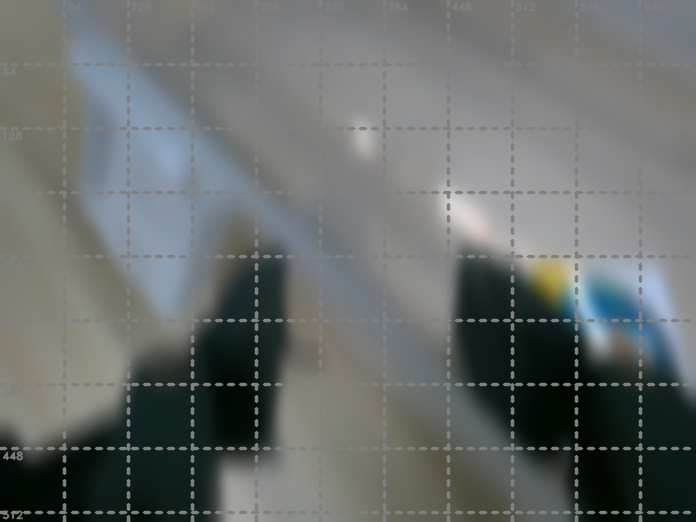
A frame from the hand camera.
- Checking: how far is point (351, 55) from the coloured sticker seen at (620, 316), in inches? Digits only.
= 7.8
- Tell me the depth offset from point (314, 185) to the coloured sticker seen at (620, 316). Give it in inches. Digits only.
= -4.2
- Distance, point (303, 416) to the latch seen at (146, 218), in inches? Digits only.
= 3.6
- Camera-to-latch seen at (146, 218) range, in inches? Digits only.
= 5.8
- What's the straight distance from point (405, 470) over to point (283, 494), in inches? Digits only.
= 1.7
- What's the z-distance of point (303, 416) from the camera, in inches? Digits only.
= 7.0
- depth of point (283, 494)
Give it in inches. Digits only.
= 6.5
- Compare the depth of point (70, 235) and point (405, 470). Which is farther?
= point (70, 235)
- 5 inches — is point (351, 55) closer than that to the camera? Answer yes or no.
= no
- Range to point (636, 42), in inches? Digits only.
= 9.4
